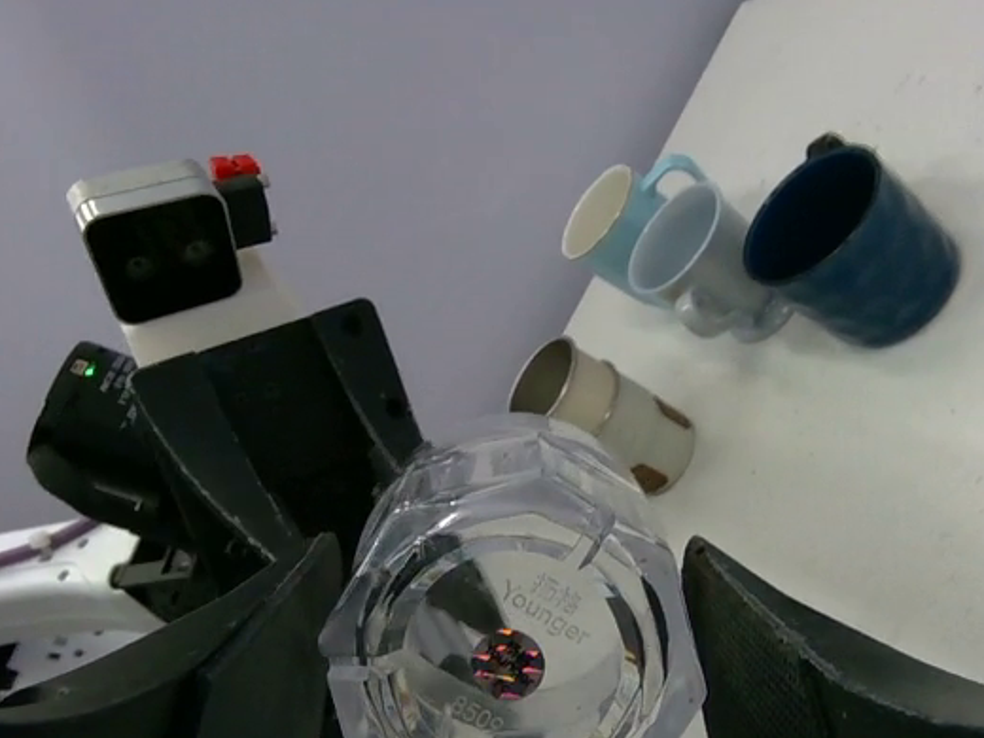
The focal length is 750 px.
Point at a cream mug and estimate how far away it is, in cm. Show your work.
Location: (602, 209)
Opposite edges: (591, 270), (659, 159)
Apparent span = sqrt((659 - 591)^2 + (270 - 159)^2) = 130 px
Real span: about 9.5 cm
Distance = focal length * real span / apparent span = 750 * 9.5 / 130 = 54.8 cm
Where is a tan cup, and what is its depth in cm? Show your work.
Location: (608, 413)
Opposite edges: (525, 365), (688, 464)
Apparent span = sqrt((688 - 525)^2 + (464 - 365)^2) = 191 px
Real span: about 13.8 cm
Distance = focal length * real span / apparent span = 750 * 13.8 / 191 = 54.2 cm
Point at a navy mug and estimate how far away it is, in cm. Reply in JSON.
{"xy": [854, 243], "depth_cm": 37.3}
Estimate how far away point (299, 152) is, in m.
0.706
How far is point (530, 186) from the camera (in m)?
0.796
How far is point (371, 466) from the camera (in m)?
0.238
